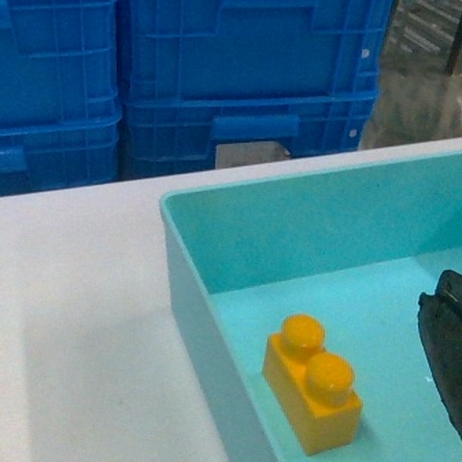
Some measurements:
The along-axis distance from the fingertips to the orange-yellow two-stud brick works out to 128 mm.
With the gripper as reference, the orange-yellow two-stud brick sits to the right.
Relative to where the jaws point in the wrist view, the orange-yellow two-stud brick is 192 mm down.
